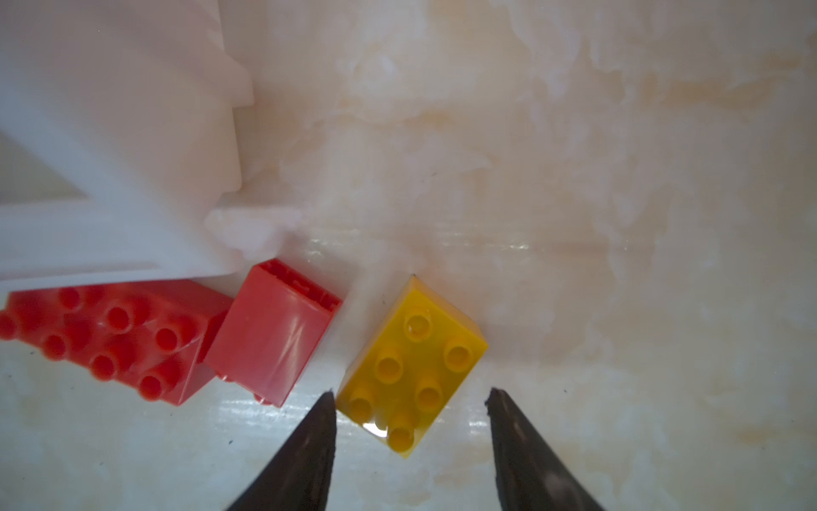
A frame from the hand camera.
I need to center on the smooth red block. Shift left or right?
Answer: left
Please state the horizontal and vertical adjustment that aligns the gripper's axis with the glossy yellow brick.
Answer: right 0.1 cm; up 1.3 cm
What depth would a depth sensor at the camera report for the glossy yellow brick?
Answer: 9.6 cm
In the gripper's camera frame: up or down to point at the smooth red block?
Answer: up
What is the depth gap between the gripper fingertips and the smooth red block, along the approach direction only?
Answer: 1.2 cm
